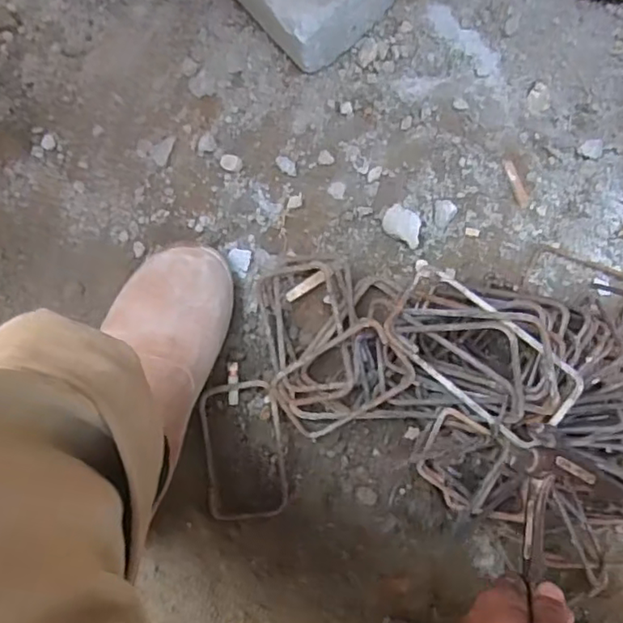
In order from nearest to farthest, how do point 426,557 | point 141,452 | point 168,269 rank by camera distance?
1. point 141,452
2. point 168,269
3. point 426,557

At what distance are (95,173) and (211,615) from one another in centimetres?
41.1

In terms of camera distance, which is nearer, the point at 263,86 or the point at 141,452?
the point at 141,452

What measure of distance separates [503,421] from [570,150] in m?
0.28

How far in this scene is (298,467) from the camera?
1.820 ft

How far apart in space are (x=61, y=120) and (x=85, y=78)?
45 mm

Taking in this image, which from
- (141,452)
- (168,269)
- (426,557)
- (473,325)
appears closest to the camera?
(141,452)

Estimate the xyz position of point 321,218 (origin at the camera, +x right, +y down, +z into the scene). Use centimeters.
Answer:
(0.9, -8.6, 56.0)

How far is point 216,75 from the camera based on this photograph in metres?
0.56

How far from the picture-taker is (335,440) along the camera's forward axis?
21.85 inches

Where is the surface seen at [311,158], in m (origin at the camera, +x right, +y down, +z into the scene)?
(0.000, -0.141, 0.561)

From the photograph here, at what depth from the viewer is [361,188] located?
22.14 inches

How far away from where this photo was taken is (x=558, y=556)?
53.7 cm

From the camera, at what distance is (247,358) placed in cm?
54.8

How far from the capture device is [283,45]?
21.82 inches

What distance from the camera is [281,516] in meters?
0.56

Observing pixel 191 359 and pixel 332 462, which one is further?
pixel 332 462

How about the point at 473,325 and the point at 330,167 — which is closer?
the point at 473,325

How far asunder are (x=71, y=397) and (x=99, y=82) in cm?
40.4

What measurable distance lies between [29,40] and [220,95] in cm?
18.0

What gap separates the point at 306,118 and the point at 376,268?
0.15 meters

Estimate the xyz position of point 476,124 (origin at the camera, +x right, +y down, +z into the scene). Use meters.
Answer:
(0.153, -0.173, 0.558)

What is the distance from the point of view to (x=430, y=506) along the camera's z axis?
0.55 metres
